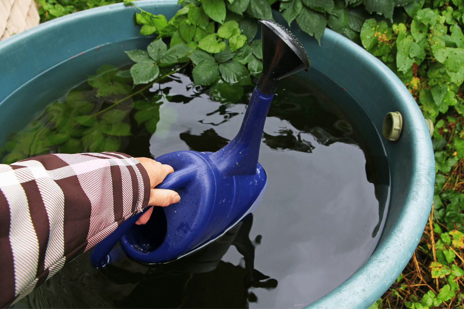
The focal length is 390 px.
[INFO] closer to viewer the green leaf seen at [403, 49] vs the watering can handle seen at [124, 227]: The watering can handle
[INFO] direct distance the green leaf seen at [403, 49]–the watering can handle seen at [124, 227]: 676 mm
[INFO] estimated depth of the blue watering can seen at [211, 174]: 533 mm
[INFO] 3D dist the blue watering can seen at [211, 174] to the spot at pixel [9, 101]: 566 mm
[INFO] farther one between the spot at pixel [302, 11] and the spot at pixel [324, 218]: The spot at pixel [302, 11]
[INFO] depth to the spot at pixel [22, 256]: 358 mm
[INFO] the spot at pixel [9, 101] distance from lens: 837 mm
